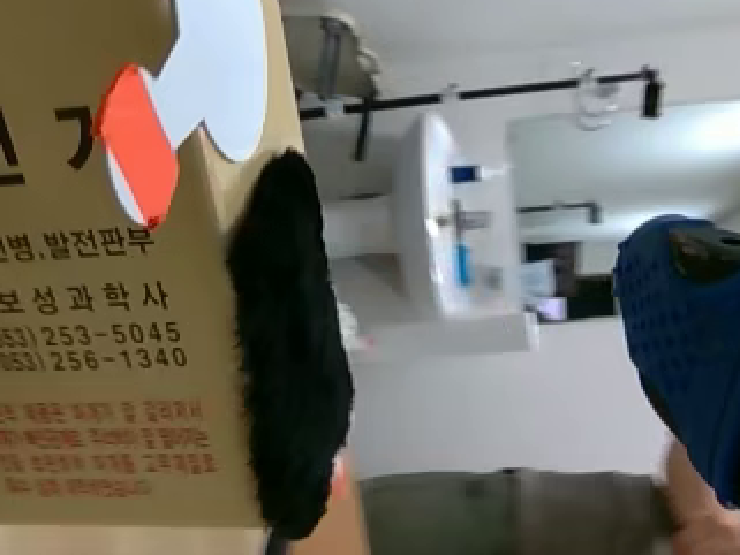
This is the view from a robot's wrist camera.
Of point column 720, row 132 and point column 644, row 265, the one with the larger depth is point column 720, row 132.
The image puts point column 736, row 130 at a depth of 2.6 m.
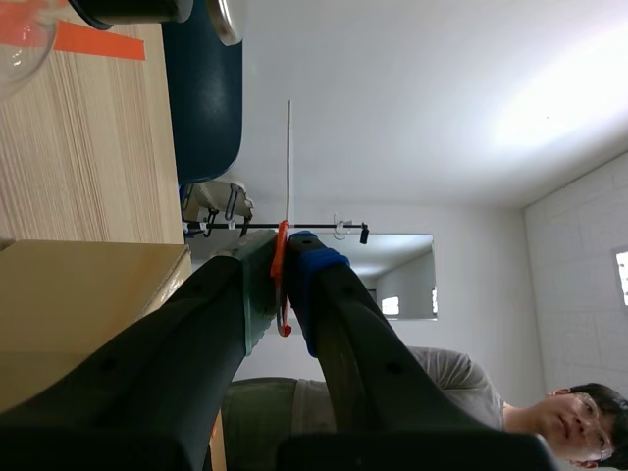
Of point column 202, row 290 and point column 375, row 29, the one with the larger depth is point column 375, row 29.
The image puts point column 604, row 35 at a depth of 1.2 m.
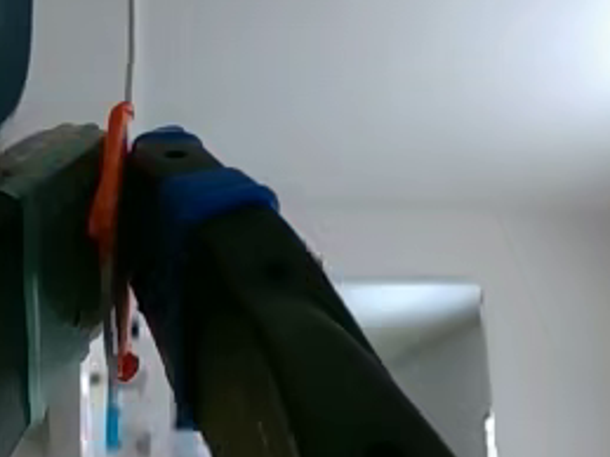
Of point column 201, row 191 and point column 180, row 53, the one with the larger depth is point column 180, row 53.
The image puts point column 552, row 267 at a depth of 2.8 m.
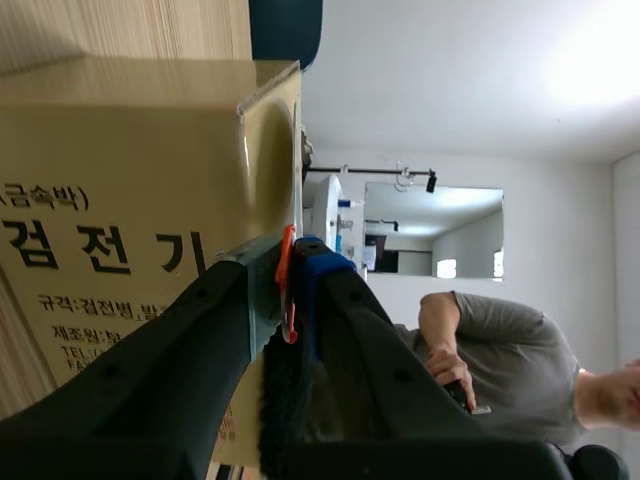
Of point column 23, row 432 and point column 603, row 239, the one with the larger depth is point column 603, row 239.
The image puts point column 330, row 339 at a depth of 0.1 m.
